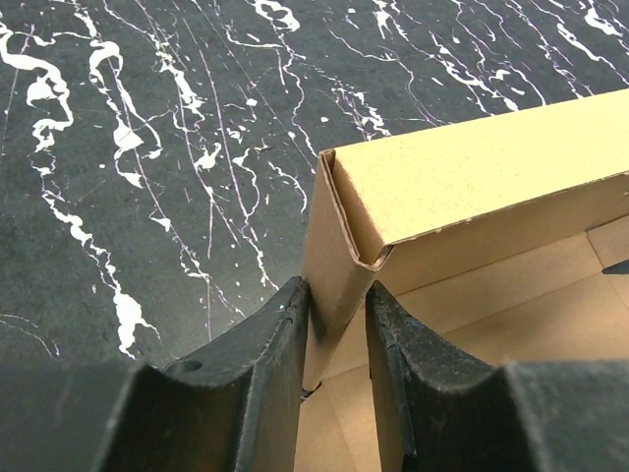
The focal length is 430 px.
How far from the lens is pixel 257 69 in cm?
29.7

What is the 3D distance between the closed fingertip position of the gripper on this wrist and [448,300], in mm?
112

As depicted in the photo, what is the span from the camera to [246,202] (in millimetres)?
245

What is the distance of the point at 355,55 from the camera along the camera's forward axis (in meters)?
0.319

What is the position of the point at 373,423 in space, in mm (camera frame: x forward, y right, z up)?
(198, 28, -88)

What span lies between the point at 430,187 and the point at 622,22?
1.517 ft

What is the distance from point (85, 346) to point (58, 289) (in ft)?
0.106

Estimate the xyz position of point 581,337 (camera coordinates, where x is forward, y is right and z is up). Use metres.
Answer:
(0.235, 0.155, -0.059)

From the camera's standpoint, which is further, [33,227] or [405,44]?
[405,44]

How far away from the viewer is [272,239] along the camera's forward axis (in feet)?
0.773

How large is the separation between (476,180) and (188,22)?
0.283m

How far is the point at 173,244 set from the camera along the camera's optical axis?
0.227m

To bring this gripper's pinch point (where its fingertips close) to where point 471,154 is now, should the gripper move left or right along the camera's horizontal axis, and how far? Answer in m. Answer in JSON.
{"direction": "right", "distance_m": 0.032}

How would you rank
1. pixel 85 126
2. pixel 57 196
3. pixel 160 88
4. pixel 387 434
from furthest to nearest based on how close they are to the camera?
pixel 160 88, pixel 85 126, pixel 57 196, pixel 387 434

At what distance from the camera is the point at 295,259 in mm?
232

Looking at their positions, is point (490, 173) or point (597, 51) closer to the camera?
point (490, 173)

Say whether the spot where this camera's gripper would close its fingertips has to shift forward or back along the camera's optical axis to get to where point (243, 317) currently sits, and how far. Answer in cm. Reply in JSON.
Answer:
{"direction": "forward", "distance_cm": 6.4}

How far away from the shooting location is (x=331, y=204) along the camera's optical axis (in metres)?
0.104

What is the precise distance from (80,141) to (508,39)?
1.125ft

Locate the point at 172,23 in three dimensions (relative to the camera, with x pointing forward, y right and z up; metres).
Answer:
(0.308, -0.100, 0.151)

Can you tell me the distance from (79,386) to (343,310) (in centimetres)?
9.0

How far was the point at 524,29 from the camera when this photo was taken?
371mm

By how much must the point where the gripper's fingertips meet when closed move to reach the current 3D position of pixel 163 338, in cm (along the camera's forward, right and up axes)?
(5.4, -7.8, -2.9)

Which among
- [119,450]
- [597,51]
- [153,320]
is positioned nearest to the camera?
[119,450]

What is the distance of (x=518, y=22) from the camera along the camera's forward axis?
0.376 m

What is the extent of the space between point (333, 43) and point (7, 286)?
260 millimetres

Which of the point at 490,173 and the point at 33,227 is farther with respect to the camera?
the point at 33,227
